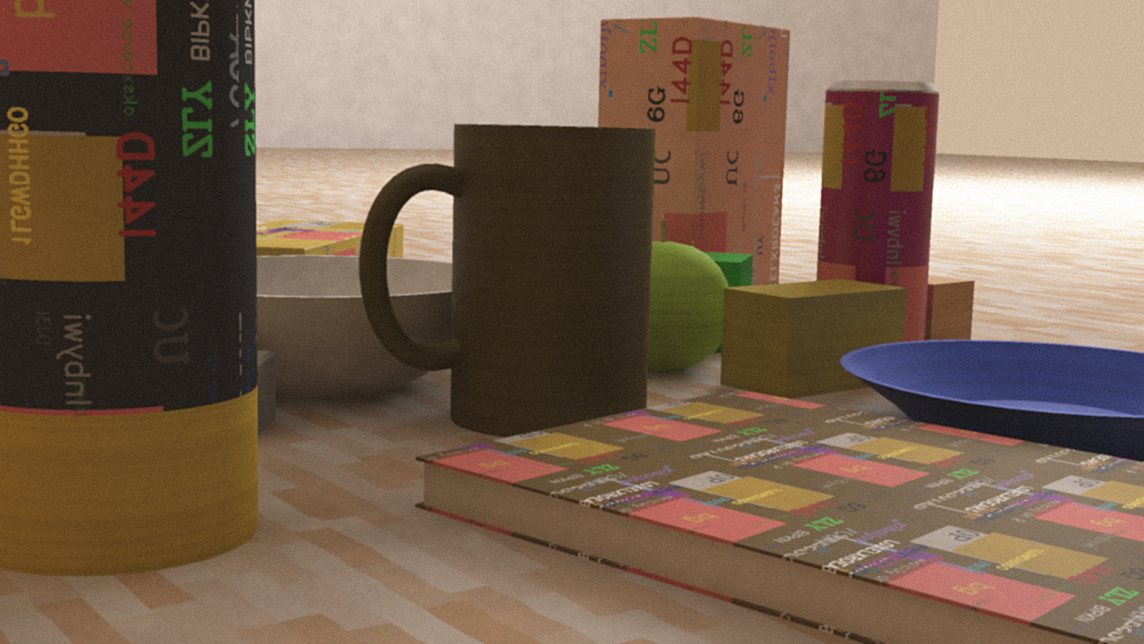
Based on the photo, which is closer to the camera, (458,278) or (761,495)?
(761,495)

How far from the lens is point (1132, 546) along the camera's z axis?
0.338 metres

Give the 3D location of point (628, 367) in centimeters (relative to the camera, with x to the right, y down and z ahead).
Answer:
(2.1, 1.6, 51.2)

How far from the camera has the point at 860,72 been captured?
5752 mm

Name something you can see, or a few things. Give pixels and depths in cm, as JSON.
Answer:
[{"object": "block", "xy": [804, 334], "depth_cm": 58.8}, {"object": "mug", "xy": [532, 274], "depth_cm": 49.3}]

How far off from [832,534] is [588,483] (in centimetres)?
7.3

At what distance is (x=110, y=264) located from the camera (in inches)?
13.19

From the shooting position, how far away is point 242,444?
1.211ft

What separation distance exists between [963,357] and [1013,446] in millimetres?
156

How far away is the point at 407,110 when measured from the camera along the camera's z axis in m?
4.557

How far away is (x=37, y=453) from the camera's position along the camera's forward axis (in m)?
0.340

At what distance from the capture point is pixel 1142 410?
0.552 metres

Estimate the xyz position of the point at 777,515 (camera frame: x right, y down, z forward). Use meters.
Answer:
(0.052, 0.049, 0.358)

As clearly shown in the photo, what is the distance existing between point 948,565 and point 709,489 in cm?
7.9

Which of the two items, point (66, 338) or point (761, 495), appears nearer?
point (66, 338)

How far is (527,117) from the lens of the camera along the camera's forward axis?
4832mm

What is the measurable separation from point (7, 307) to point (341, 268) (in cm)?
32.9
